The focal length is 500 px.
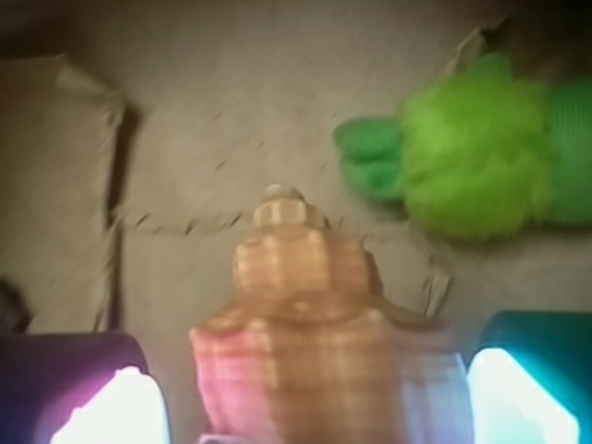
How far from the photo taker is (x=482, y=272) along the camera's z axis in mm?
151

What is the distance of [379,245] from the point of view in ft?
0.513

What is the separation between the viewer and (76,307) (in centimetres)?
16.8

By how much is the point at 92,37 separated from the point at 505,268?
15.5 cm

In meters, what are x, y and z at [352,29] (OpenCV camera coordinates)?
(0.018, -0.061, 0.155)

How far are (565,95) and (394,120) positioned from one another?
4.1 centimetres

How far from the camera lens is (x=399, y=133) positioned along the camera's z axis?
123 mm

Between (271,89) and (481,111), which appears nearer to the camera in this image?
(481,111)

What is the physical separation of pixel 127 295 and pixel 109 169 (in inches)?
1.67

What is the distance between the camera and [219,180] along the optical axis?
162 millimetres

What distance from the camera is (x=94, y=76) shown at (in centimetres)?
16.5

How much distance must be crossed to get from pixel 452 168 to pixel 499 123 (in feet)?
0.048

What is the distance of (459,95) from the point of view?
114 mm

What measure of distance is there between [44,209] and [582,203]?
0.163 metres

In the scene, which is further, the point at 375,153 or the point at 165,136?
the point at 165,136

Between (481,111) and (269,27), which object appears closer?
(481,111)

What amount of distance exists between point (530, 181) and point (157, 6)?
127mm

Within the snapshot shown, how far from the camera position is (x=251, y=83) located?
16.0 centimetres

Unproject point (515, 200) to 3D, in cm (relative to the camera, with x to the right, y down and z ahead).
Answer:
(5.1, -0.5, 11.6)

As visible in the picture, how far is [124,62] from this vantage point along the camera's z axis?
0.540 ft

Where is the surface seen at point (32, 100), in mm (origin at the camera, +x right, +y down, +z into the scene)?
(-91, -42, 167)
